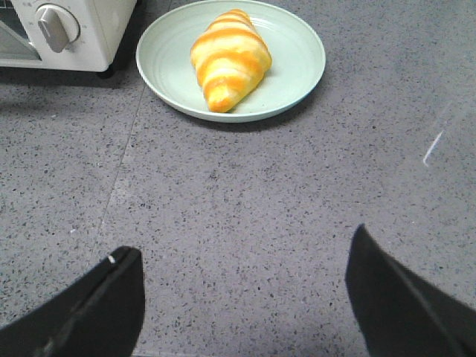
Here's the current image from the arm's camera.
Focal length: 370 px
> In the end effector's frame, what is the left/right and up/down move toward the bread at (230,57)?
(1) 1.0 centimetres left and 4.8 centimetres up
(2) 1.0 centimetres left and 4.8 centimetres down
(1) 1.0 centimetres left and 4.8 centimetres up
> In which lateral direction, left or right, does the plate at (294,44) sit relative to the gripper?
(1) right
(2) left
(1) right
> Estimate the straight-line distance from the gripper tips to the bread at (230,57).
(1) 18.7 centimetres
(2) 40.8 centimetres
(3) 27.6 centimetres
(3) 27.6 centimetres
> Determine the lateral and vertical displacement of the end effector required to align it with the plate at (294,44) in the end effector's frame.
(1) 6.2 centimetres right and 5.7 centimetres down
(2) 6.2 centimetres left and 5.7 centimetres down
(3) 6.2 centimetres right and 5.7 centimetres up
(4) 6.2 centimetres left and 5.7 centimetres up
(3) 6.2 centimetres right and 5.7 centimetres up
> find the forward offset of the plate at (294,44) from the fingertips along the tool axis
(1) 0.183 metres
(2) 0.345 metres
(2) 0.345 metres
